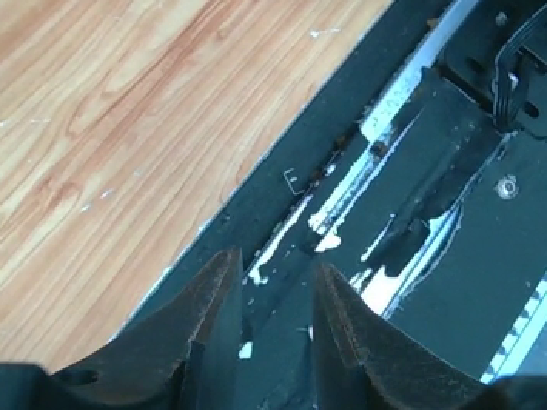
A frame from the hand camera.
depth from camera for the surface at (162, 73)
Around 28.4 centimetres.
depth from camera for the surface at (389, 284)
Around 28.1 centimetres.
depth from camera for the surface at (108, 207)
Around 26.9 centimetres.
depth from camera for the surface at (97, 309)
Around 26.1 centimetres.
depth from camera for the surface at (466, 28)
Around 30.7 centimetres.
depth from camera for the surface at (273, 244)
Around 27.8 centimetres.
